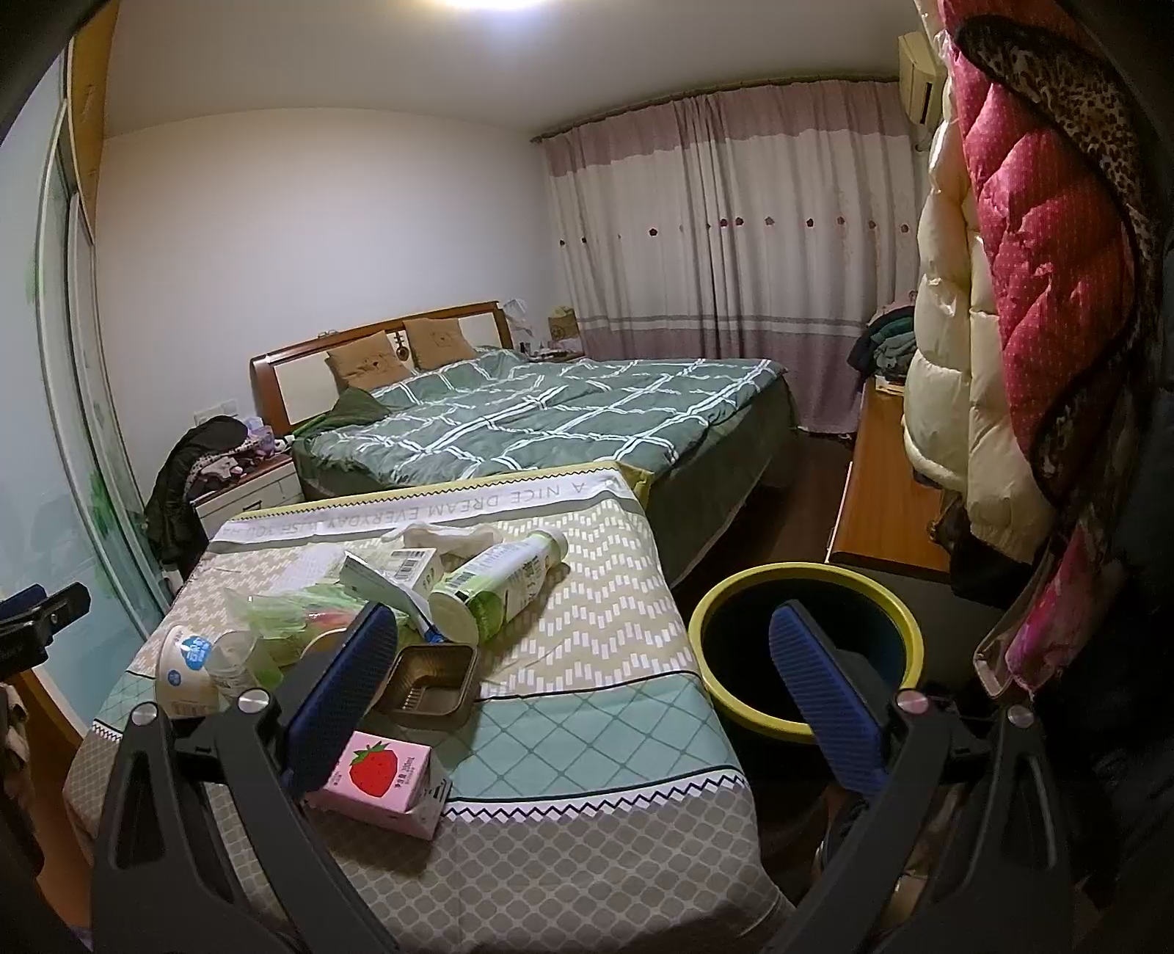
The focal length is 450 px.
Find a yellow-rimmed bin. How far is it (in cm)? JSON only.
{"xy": [862, 617], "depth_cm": 41.0}
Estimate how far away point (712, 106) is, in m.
2.282
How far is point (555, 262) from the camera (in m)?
3.627
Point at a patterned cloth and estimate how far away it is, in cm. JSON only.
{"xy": [596, 823], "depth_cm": 19.9}
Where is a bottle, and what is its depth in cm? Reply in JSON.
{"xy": [478, 597], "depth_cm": 33.0}
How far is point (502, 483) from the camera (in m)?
0.620
